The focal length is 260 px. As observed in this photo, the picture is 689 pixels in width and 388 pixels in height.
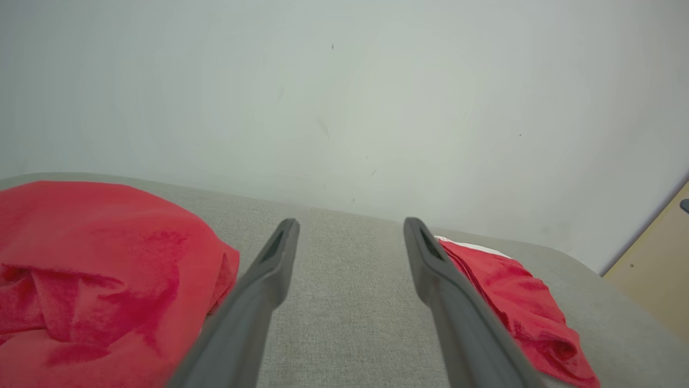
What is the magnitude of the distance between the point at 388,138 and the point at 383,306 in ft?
1.577

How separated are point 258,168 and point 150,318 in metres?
0.508

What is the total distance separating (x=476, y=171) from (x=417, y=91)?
0.307 metres

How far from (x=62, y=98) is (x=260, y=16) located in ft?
1.400

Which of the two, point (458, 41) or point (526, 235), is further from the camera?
point (526, 235)

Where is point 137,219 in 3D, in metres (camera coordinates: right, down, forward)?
(-0.148, 0.023, 0.189)

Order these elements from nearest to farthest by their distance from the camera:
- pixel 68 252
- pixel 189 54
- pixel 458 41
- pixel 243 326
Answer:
1. pixel 243 326
2. pixel 68 252
3. pixel 189 54
4. pixel 458 41

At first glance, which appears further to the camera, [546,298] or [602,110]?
[602,110]

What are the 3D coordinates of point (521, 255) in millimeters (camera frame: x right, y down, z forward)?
(335, 127, 488)

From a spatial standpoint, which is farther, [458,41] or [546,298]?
[458,41]

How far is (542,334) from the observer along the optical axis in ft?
0.744

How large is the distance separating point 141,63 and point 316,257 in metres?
0.521

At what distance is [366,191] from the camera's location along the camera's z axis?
0.729 m

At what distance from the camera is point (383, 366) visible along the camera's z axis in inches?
8.05

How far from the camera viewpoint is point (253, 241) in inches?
11.76

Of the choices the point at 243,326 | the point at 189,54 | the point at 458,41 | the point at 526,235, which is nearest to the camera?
the point at 243,326

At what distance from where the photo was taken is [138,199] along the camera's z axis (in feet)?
0.711

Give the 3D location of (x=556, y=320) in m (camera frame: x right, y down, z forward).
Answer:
(0.220, 0.136, 0.263)

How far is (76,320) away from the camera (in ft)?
0.455

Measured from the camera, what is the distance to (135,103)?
530 mm

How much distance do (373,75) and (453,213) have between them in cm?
48.8

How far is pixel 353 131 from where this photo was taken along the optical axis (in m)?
0.645

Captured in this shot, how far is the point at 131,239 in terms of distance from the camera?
0.582 ft
